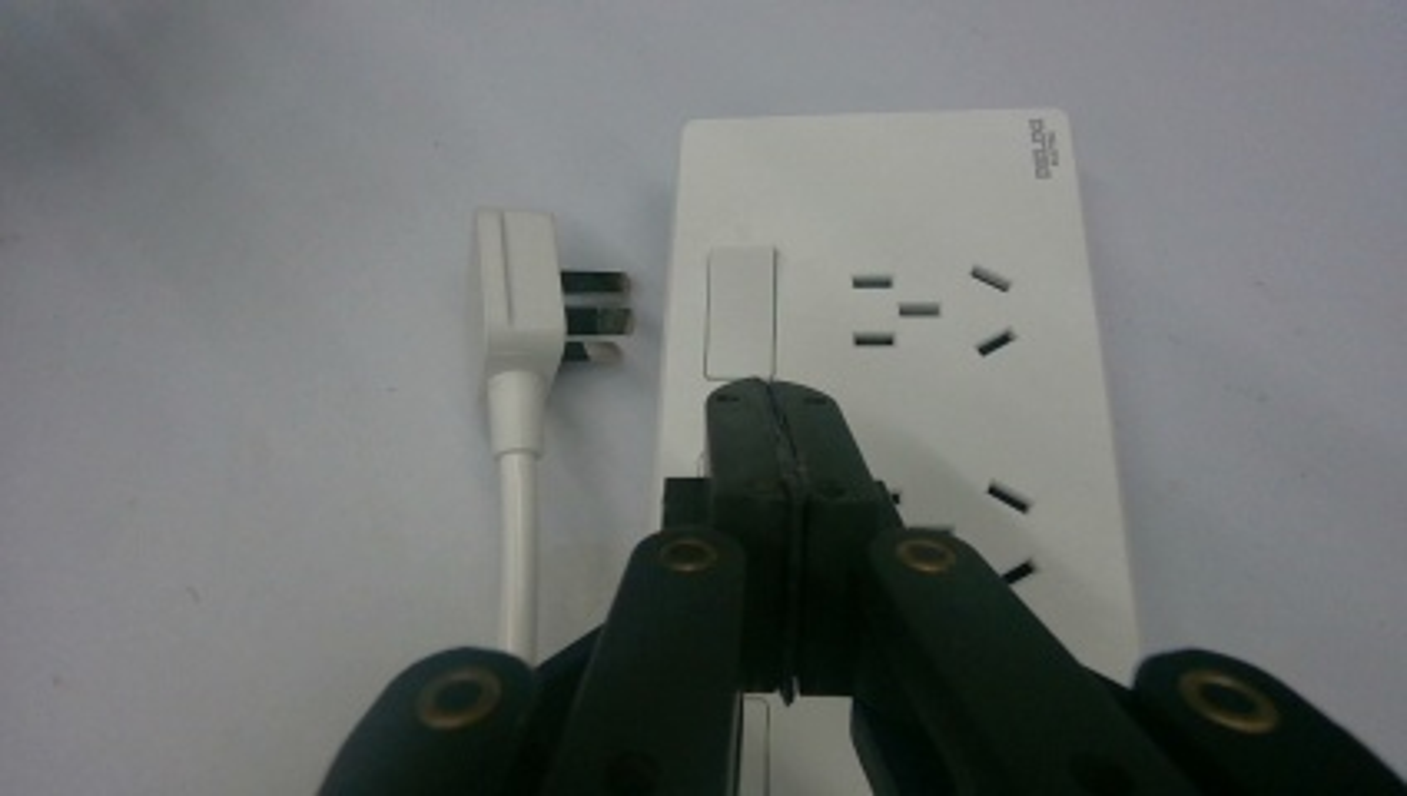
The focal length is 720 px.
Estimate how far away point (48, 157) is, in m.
0.22
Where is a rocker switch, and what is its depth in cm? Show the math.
Pixel: (741, 310)
Opposite edges: (708, 313), (774, 313)
Size in the image = 774 − 708 = 66 px
Real size ≈ 1.3 cm
Depth = focal length × real size / size in the image = 720 × 1.3 / 66 = 14.2 cm
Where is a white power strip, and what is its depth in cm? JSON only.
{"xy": [927, 333], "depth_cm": 13.9}
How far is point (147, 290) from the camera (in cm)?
19.6
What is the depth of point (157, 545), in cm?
17.1
